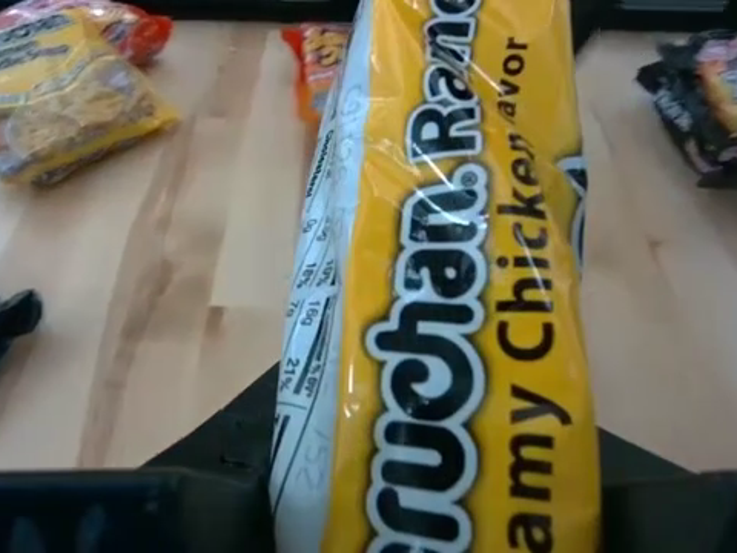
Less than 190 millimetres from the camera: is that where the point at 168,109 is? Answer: no
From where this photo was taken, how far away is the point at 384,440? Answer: 53 millimetres
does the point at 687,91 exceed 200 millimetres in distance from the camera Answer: yes
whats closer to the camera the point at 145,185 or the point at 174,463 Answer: the point at 174,463
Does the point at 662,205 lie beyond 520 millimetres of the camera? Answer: no
